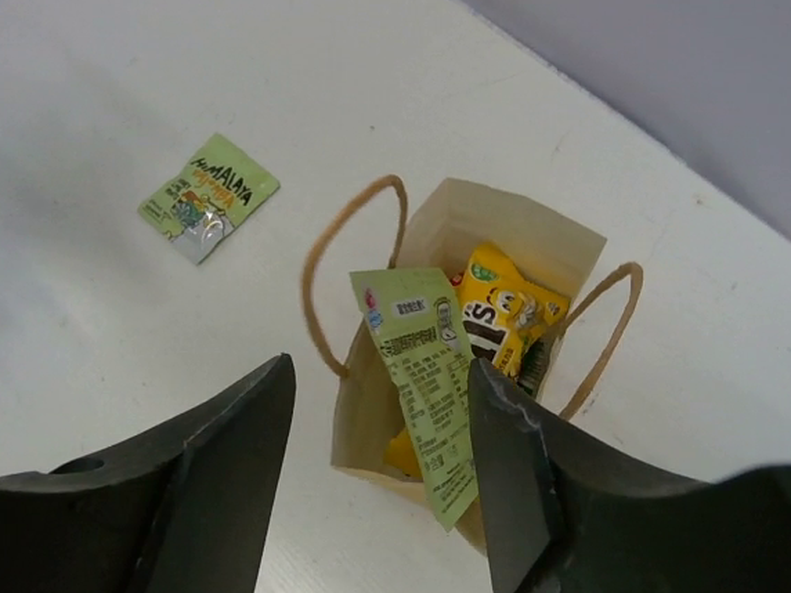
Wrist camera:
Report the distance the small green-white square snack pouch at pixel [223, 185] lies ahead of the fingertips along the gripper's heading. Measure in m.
roughly 0.326 meters
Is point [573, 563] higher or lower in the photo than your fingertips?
lower
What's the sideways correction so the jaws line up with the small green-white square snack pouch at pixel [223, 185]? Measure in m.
0.164 meters left
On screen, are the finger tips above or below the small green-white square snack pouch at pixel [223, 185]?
below
